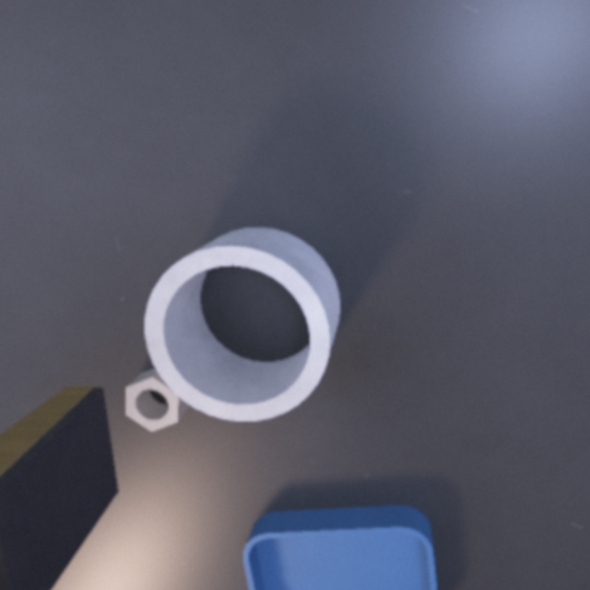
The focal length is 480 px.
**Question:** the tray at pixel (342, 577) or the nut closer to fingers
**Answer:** nut

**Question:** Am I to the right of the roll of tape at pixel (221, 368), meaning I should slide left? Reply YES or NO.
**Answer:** YES

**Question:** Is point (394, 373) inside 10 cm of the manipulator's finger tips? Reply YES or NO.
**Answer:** NO

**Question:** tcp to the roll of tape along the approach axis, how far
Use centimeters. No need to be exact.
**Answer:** 18

